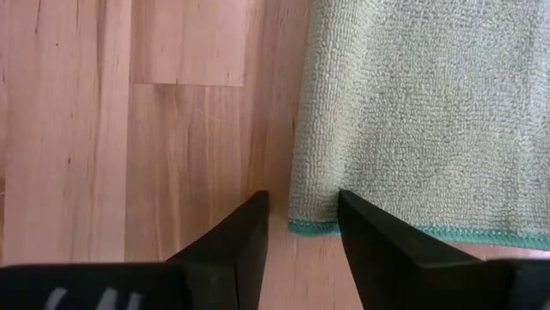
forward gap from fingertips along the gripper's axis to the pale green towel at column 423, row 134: 16 mm
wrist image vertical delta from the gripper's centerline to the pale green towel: up 23 mm
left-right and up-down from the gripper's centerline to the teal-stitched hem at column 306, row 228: left 1 mm, down 7 mm
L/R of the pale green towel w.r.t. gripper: right
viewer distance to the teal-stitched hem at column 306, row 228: 106 mm
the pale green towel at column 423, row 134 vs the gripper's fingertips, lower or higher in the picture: higher
